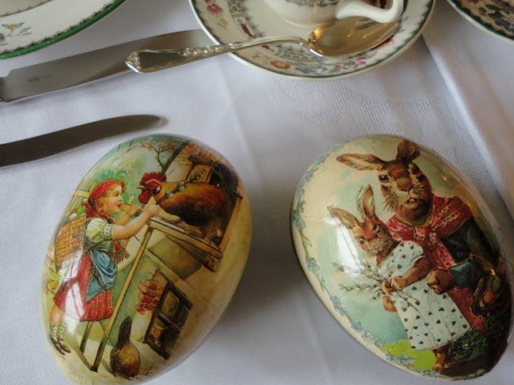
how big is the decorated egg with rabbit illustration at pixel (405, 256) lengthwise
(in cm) I'd say 11.1 centimeters.
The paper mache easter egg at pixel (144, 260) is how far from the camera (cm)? The depth is 30.1 centimeters.
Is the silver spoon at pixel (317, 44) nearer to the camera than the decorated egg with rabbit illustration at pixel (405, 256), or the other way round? Looks like the decorated egg with rabbit illustration.
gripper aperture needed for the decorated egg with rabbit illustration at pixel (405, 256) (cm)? About 7.7 centimeters, judging by the image.
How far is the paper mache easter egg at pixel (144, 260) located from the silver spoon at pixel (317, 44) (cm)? The distance is about 15.2 centimeters.
